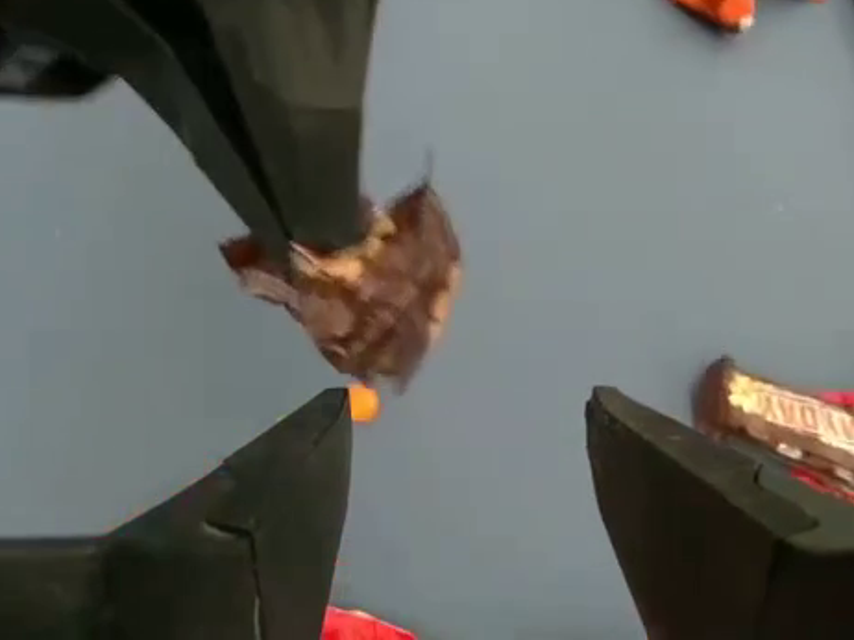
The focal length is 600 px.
* **left-right and up-down from the gripper's centerline to the brown candy bar at pixel (830, 439):** 17.2 cm right, 8.9 cm down
* **the brown wrapper at pixel (366, 295) left/right of gripper:** left
* **the brown candy bar at pixel (830, 439) distance from lens:** 26.0 cm
